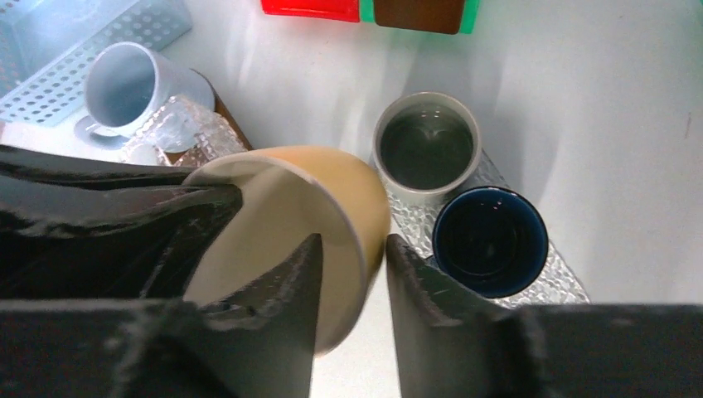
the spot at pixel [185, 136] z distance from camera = 39 centimetres
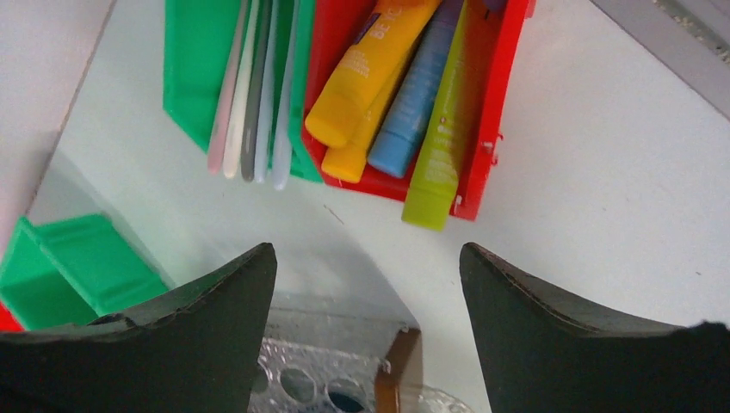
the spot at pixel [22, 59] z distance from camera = 37 centimetres
